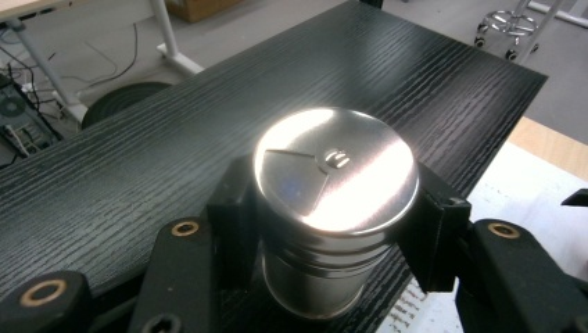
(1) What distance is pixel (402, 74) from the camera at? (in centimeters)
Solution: 23.5 cm
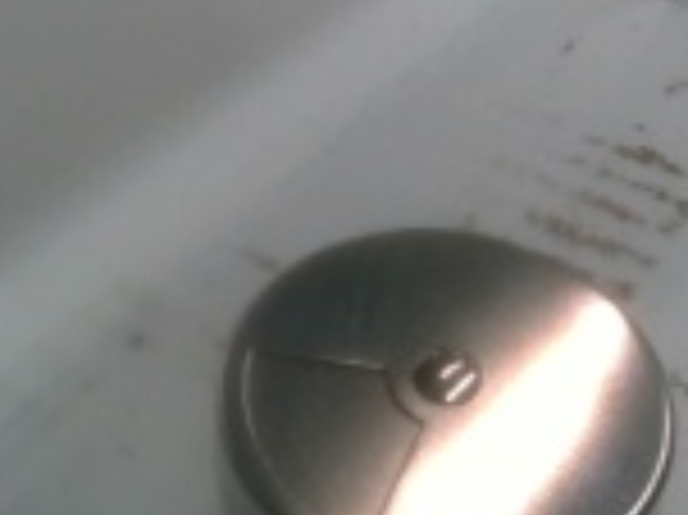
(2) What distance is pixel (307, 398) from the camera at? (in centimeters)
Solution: 8.4 cm
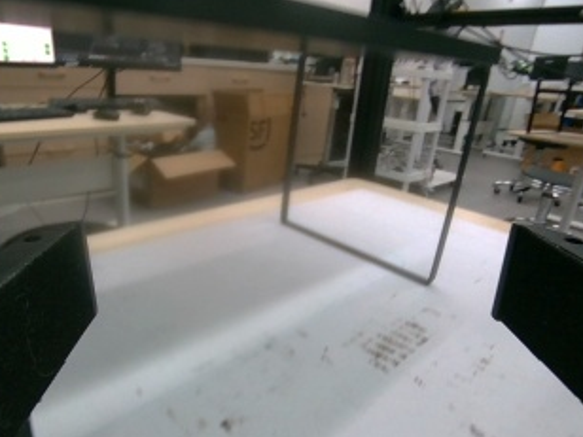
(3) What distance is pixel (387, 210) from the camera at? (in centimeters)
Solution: 61.9 cm
